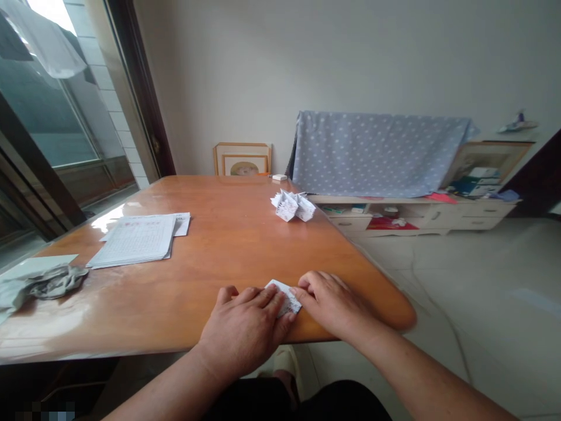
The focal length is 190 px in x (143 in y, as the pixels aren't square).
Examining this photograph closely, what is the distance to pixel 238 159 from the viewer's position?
169.5 cm

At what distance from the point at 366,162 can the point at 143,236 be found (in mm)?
1706

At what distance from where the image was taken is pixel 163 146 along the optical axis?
125.8 cm

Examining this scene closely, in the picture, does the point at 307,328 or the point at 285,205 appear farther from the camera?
the point at 285,205

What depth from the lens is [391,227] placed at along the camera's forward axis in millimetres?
2058

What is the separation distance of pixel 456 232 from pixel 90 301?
3025 mm

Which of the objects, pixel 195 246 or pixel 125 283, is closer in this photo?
pixel 125 283

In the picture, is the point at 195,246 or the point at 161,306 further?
the point at 195,246

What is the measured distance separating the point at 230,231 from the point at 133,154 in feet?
4.472

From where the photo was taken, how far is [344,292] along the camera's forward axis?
294 mm

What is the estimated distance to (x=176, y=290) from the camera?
329mm

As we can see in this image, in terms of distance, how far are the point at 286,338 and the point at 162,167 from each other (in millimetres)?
1519

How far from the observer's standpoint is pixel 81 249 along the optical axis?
42.1cm

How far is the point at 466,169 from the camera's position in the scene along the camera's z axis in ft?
7.082

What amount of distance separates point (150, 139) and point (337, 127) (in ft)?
4.191

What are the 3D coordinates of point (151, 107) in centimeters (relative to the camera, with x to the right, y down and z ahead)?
(-80.2, -84.2, 110.1)

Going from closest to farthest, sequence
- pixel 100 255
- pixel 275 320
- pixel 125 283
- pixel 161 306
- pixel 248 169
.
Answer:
pixel 275 320, pixel 161 306, pixel 125 283, pixel 100 255, pixel 248 169

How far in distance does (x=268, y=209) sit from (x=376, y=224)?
1.710 meters

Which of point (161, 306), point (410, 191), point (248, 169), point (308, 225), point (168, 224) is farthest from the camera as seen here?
point (410, 191)

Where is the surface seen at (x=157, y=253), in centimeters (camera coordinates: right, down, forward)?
(-29.6, 13.7, 41.1)

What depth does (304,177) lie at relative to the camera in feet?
5.103

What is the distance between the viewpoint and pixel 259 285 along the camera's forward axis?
36.4 cm

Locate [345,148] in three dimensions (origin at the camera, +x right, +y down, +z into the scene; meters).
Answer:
(0.482, -0.626, 1.519)
